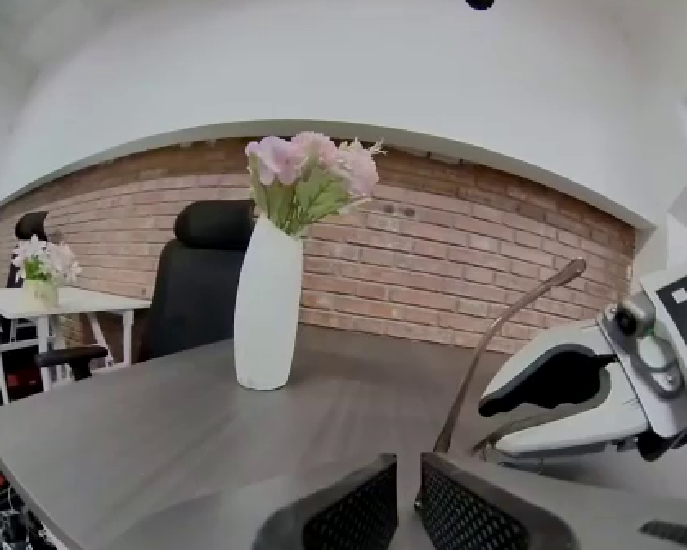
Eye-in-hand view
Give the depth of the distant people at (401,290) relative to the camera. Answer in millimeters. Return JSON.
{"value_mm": null}
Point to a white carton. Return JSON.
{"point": null}
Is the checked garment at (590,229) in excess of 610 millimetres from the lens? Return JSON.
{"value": null}
